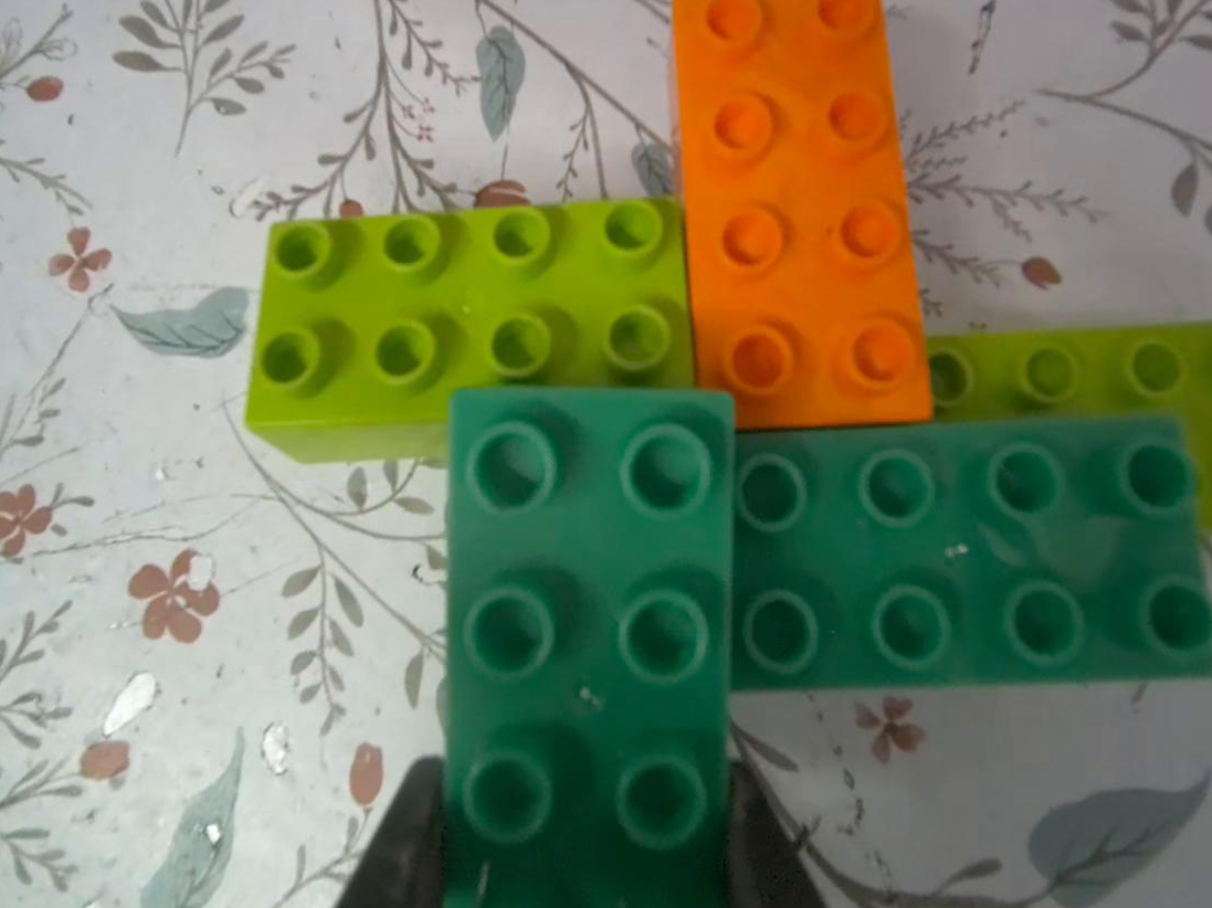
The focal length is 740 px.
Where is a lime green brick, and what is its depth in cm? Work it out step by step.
Location: (409, 309)
Opposite edges: (257, 347), (688, 318)
Size in pixels = √((688 − 257)² + (347 − 318)²) = 432 px
Real size ≈ 7.1 cm
Depth = focal length × real size / size in pixels = 740 × 7.1 / 432 = 12.2 cm
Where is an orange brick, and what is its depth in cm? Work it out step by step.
Location: (792, 181)
Opposite edges: (686, 217), (906, 198)
Size in pixels = √((906 − 686)² + (217 − 198)²) = 221 px
Real size ≈ 3.4 cm
Depth = focal length × real size / size in pixels = 740 × 3.4 / 221 = 11.4 cm
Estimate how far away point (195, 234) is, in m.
0.154
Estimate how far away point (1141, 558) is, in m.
0.104
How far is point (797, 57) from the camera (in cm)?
12.2
